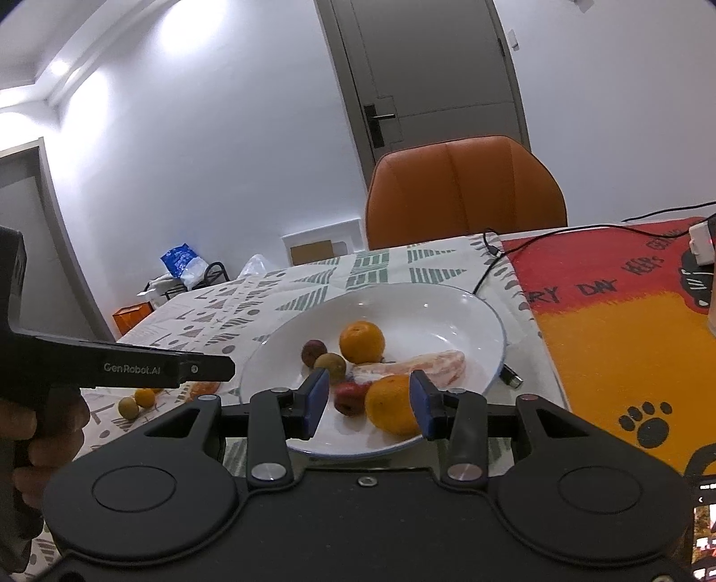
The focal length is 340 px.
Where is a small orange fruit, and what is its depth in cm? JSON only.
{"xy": [361, 340], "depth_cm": 27.0}
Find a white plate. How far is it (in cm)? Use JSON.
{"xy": [421, 318], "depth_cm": 30.4}
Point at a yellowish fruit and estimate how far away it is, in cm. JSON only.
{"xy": [145, 396], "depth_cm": 29.6}
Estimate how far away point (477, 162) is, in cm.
73.6
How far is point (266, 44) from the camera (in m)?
1.367
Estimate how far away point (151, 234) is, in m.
1.951
